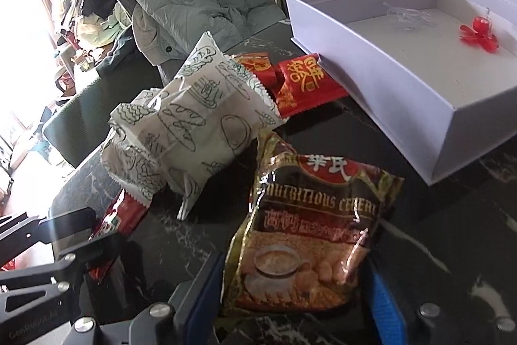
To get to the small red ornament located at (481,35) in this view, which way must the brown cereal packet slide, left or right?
right
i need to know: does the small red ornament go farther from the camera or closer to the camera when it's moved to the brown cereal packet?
closer
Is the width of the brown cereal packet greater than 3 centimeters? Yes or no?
Yes
